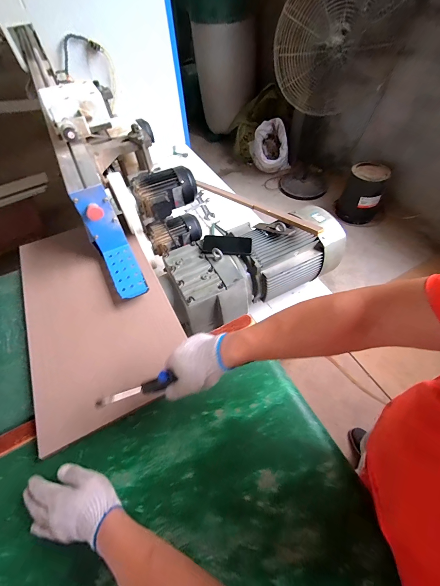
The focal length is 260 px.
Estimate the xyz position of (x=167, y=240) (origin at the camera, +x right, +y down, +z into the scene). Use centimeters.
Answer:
(-18.8, -19.1, 93.1)

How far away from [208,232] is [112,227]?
2.219 feet

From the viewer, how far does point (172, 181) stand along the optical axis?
2.607 feet

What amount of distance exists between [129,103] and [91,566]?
223.9 centimetres

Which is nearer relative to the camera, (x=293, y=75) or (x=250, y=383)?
(x=250, y=383)

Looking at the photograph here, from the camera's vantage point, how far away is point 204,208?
1.458 m

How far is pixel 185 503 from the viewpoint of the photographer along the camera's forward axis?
0.457 metres

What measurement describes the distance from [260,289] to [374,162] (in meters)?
1.812

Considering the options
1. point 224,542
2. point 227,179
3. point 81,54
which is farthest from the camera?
point 227,179

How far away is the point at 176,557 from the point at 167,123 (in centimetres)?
217.6

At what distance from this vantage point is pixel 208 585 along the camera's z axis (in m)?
0.320

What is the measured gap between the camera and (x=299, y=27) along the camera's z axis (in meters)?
1.567

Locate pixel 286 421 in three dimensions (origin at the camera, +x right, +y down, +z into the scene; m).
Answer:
(0.139, 0.268, 0.536)

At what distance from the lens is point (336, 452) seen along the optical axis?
505 mm

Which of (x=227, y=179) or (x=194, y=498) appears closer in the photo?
(x=194, y=498)

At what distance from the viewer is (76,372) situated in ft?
1.912

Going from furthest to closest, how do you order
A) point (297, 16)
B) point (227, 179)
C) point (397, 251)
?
point (227, 179) > point (397, 251) > point (297, 16)

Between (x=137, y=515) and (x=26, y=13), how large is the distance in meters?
1.981

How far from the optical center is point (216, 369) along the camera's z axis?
403 millimetres

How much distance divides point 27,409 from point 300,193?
2.440m

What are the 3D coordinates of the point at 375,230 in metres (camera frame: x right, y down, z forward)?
(1.254, -0.509, 2.086)

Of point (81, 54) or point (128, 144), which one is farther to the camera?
point (81, 54)

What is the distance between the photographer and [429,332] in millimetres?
318
